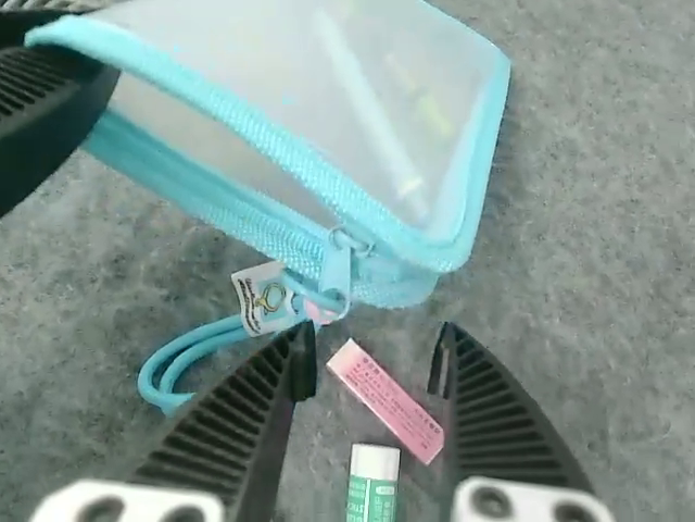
(1) Using depth, how far is the spot at <677, 472> from the spot at <369, 397>? In cm, please. Number only.
Solution: 14.3
(2) Is it the case that the spot at <599, 413> lies farther from the camera than the spot at <509, 50>?
Solution: No.
(3) From the spot at <290, 212>, how far is the spot at <471, 378>? In cm, please. Number only.
Solution: 6.7
